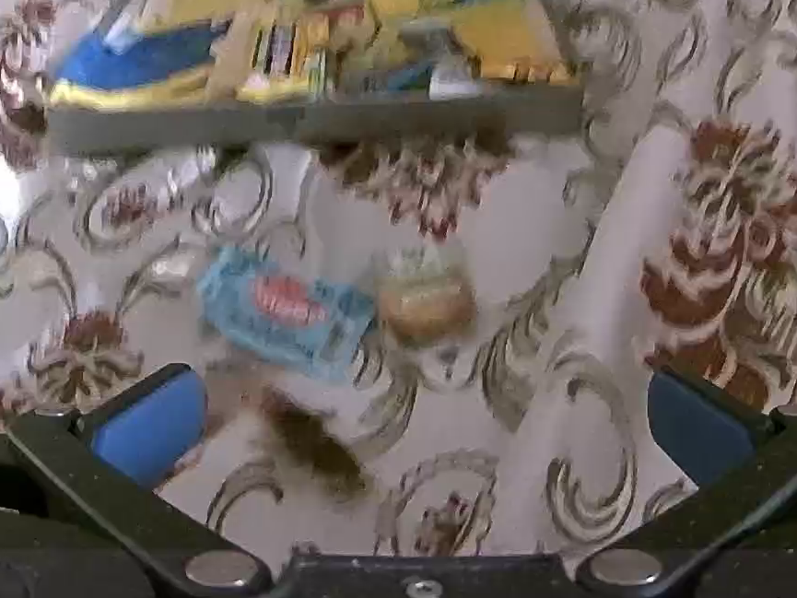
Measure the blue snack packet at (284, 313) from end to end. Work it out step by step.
Real span: about 9.1 cm
Edge pixels: (200, 281), (359, 343)
Apparent span = sqrt((359 - 200)^2 + (343 - 281)^2) = 171 px
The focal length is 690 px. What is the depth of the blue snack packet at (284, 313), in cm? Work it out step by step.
Depth = focal length * real span / apparent span = 690 * 9.1 / 171 = 36.7 cm
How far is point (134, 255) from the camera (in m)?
0.366
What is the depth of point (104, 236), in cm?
37.7
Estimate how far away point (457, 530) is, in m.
0.243
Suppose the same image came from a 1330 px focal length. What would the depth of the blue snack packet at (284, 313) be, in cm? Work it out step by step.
Depth = focal length * real span / apparent span = 1330 * 9.1 / 171 = 70.8 cm
